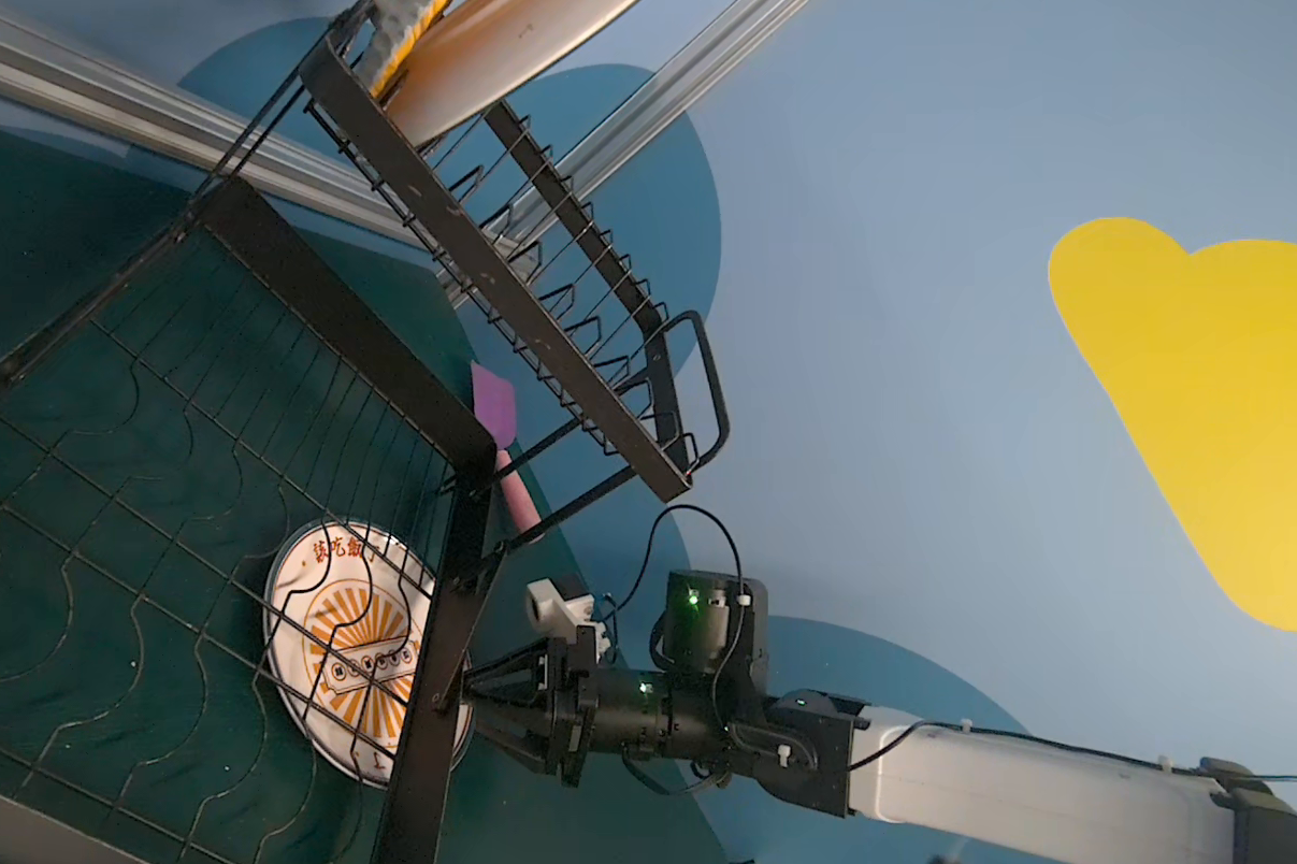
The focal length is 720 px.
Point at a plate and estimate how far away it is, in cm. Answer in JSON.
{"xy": [350, 587], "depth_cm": 49.3}
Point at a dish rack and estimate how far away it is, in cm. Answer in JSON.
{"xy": [508, 277], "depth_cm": 32.4}
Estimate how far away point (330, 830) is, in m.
0.407
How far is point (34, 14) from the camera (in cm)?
41.1
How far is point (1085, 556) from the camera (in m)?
0.653
